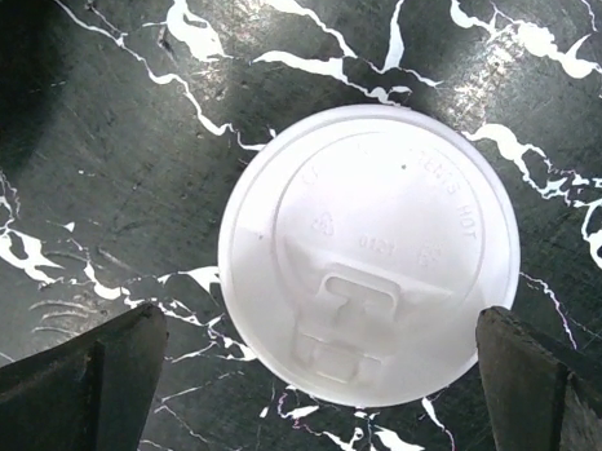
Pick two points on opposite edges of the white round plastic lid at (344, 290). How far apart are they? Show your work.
True span ≈ 8.5 cm
Edges: (288, 381), (446, 126)
Span in pixels = √((446 − 288)² + (381 − 126)²) = 300 px
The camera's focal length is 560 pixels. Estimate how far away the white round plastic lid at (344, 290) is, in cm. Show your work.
Distance = focal length × true span ÷ span in pixels = 560 × 8.5 ÷ 300 = 15.9 cm
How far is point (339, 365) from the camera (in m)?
0.162
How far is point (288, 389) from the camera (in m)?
0.238
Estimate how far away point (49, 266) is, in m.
0.213
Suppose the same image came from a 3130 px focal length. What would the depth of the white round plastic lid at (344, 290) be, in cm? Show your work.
Distance = focal length × true span ÷ span in pixels = 3130 × 8.5 ÷ 300 = 88.7 cm
